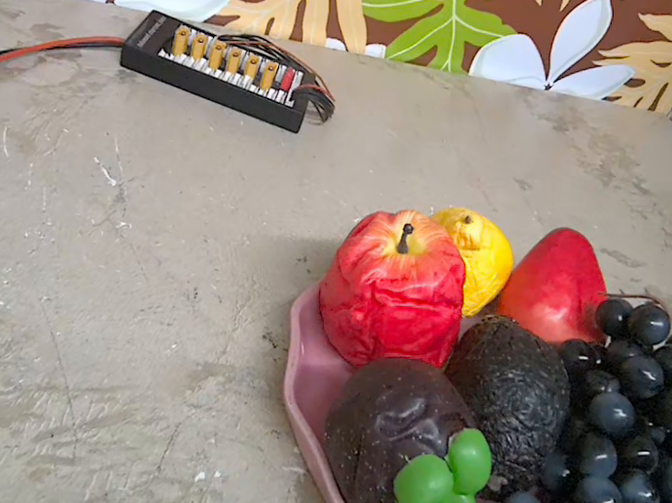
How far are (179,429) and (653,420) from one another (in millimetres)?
210

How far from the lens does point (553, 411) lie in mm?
285

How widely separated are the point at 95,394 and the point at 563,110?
0.59m

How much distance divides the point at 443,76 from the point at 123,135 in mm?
369

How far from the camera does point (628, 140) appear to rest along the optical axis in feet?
2.34

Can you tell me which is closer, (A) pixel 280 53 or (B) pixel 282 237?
(B) pixel 282 237

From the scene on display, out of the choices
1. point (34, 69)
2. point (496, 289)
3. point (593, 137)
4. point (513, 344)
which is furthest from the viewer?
point (593, 137)

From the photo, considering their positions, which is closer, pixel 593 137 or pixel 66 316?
pixel 66 316

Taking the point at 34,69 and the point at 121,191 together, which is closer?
the point at 121,191

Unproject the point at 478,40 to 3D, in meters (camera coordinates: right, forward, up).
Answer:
(0.157, 0.711, 0.219)

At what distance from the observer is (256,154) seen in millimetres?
449

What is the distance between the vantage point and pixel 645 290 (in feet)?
1.64

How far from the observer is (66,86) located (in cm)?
42.9

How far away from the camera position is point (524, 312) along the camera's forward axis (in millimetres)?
347

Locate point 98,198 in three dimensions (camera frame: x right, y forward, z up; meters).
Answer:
(-0.133, 0.366, 0.029)

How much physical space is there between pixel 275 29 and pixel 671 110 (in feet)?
1.85

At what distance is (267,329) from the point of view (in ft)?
1.12

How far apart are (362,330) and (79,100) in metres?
0.25

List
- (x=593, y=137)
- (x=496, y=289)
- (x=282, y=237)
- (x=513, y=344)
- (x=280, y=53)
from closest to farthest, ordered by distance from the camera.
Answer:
(x=513, y=344)
(x=496, y=289)
(x=282, y=237)
(x=280, y=53)
(x=593, y=137)

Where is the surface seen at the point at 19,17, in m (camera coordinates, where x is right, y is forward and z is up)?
(-0.231, 0.469, 0.161)

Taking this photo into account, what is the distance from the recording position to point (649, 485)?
0.27m

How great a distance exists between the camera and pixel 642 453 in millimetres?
282

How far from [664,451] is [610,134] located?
19.13 inches
